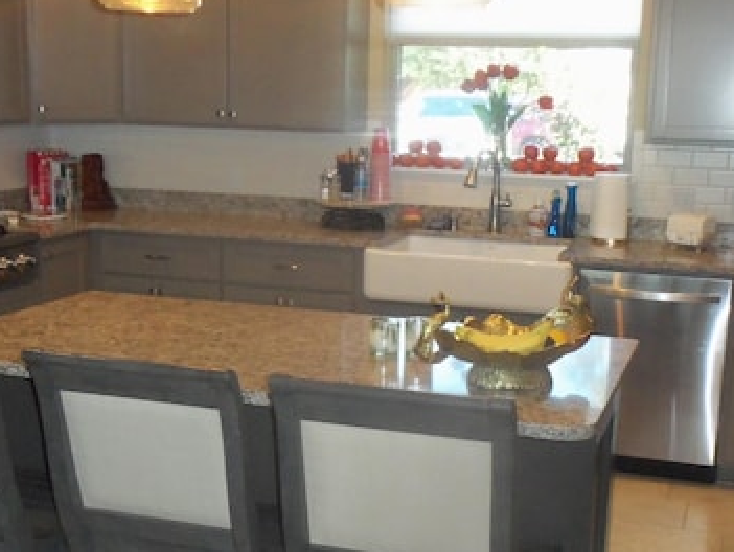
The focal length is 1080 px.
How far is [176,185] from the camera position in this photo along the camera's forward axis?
5.67 meters

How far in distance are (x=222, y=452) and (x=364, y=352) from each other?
730 mm

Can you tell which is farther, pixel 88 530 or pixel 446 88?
pixel 446 88

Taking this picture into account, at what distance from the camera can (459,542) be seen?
1.97 m

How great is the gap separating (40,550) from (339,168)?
309cm

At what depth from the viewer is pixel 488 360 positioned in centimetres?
241

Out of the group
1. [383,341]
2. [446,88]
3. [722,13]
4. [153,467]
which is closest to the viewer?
[153,467]

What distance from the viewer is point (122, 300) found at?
334cm

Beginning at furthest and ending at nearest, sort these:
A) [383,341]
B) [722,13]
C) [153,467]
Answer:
[722,13] → [383,341] → [153,467]

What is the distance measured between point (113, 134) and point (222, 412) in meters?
3.96

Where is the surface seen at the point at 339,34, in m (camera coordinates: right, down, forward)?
(-0.12, -1.09, 4.94)

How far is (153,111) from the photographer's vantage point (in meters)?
5.31

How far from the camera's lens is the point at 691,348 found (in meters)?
4.31

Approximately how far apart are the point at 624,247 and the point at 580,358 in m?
2.00

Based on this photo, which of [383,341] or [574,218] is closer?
[383,341]

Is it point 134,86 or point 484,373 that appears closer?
point 484,373

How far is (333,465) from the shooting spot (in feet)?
6.53

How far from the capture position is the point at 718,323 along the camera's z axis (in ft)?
14.0

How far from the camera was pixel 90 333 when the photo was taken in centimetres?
286

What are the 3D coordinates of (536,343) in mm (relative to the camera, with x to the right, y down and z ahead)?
(374, 151, 2394)

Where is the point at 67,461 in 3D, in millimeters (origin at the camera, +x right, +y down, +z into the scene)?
(-610, 377, 2188)

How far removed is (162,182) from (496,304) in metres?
2.11

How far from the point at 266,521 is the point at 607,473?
2.96 ft
